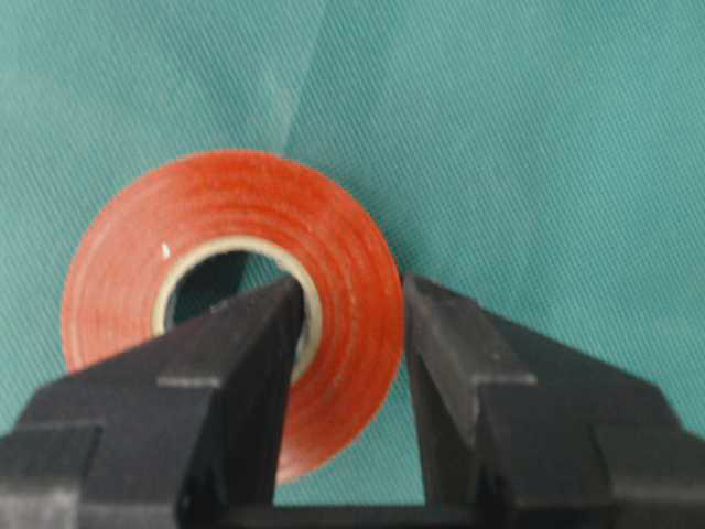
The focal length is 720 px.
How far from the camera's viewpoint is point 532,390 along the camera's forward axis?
0.283 ft

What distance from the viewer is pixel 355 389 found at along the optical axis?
152 mm

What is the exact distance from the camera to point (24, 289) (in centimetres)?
16.9

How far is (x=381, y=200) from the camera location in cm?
18.0

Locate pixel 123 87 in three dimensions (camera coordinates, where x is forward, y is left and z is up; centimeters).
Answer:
(17.3, 5.4, 4.5)

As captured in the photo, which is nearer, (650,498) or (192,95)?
(650,498)

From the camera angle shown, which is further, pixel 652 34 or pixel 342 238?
pixel 652 34

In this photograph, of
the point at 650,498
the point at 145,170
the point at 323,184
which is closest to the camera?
the point at 650,498

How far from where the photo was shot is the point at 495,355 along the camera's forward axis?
0.326 feet

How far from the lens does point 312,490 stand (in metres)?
0.18

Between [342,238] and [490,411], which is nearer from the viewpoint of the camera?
[490,411]

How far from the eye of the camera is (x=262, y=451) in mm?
126

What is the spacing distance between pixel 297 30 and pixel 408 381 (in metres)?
0.09

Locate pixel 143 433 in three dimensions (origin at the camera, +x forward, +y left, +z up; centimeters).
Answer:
(8.0, 2.3, -1.8)

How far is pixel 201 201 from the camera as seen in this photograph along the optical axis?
0.480ft

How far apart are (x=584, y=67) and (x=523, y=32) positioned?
0.02m

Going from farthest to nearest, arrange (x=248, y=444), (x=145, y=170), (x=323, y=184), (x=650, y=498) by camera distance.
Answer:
(x=145, y=170), (x=323, y=184), (x=248, y=444), (x=650, y=498)

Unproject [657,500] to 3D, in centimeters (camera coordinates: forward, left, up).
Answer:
(7.8, -3.4, -2.5)

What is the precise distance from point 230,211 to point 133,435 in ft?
0.24

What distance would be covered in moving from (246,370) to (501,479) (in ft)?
0.14

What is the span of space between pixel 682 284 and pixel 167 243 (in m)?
0.13

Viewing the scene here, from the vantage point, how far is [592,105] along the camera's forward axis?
0.19 metres
